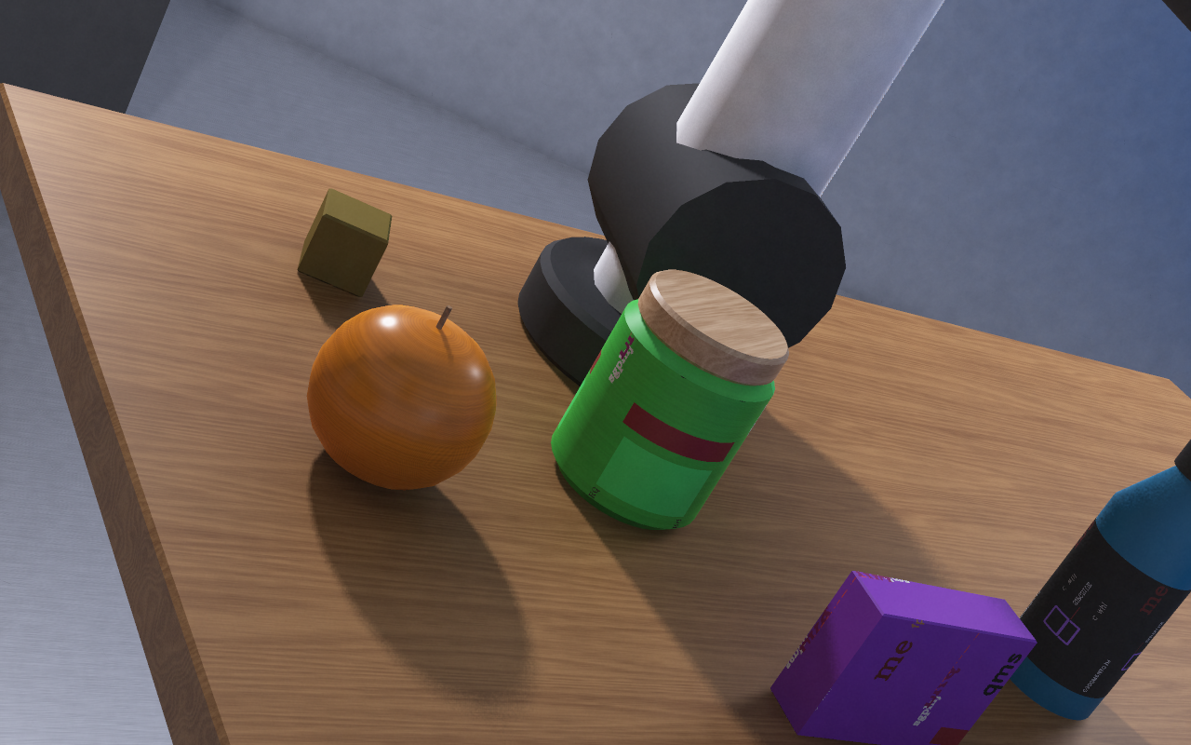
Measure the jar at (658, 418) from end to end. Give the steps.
Real span ≈ 11.7 cm
Endpoints: (603, 511), (734, 292)
Span in pixels = √((734 − 603)² + (511 − 292)²) = 255 px
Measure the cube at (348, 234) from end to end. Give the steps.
Real span ≈ 4.4 cm
Endpoints: (328, 283), (363, 202)
Span in pixels = √((363 − 328)² + (283 − 202)²) = 88 px
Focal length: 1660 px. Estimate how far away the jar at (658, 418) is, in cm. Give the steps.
Distance = focal length × real span ÷ span in pixels = 1660 × 11.7 ÷ 255 = 76.2 cm
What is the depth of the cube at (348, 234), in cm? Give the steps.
Distance = focal length × real span ÷ span in pixels = 1660 × 4.4 ÷ 88 = 83.0 cm
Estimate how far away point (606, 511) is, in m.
0.749
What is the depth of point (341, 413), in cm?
64.5
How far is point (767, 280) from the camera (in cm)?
82.9
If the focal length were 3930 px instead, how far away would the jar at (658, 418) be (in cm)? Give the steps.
Distance = focal length × real span ÷ span in pixels = 3930 × 11.7 ÷ 255 = 180.3 cm
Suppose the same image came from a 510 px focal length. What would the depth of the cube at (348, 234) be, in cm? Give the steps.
Distance = focal length × real span ÷ span in pixels = 510 × 4.4 ÷ 88 = 25.5 cm
